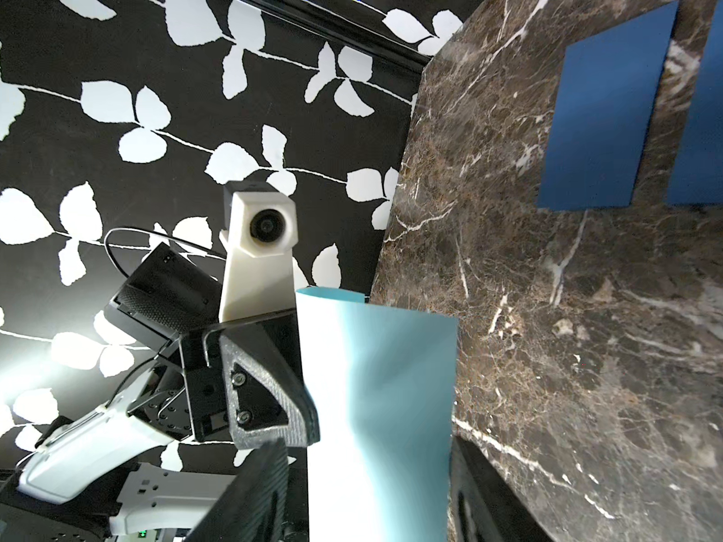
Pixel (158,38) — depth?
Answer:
About 593 millimetres
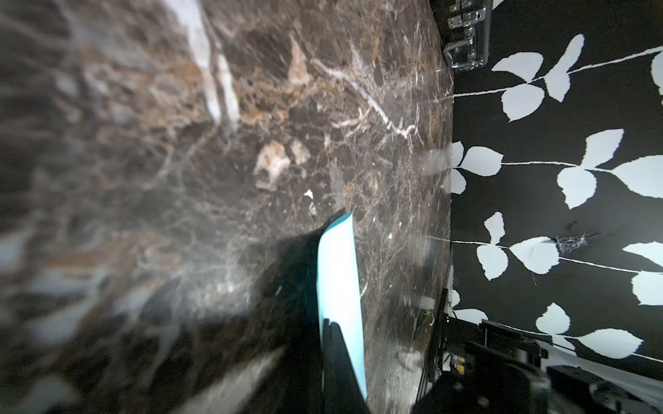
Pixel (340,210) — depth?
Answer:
About 114 millimetres
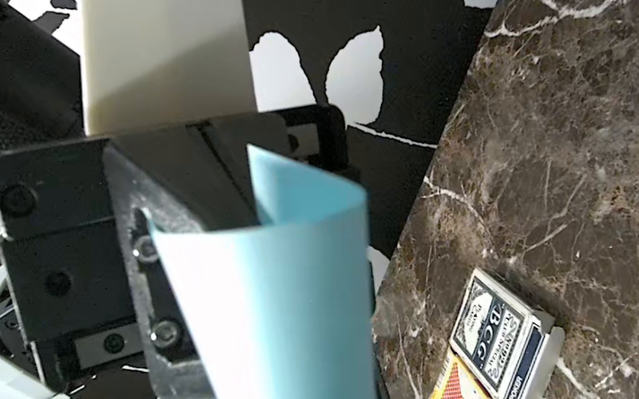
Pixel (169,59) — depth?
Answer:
About 129 millimetres
